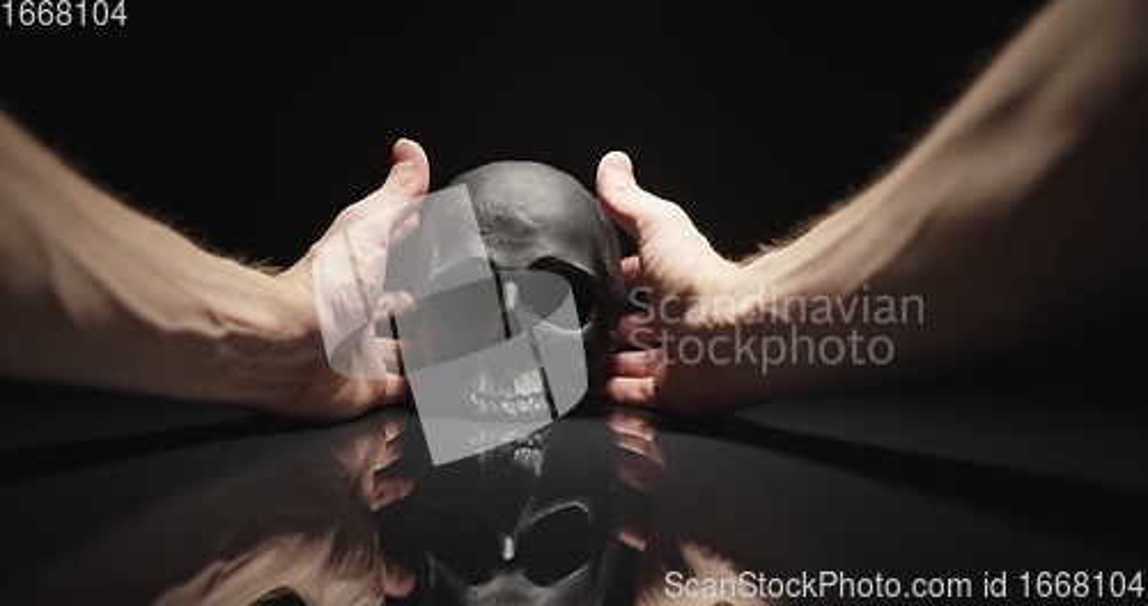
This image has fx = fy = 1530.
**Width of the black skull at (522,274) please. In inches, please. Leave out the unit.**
4.6

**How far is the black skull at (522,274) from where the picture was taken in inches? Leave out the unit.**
33.9

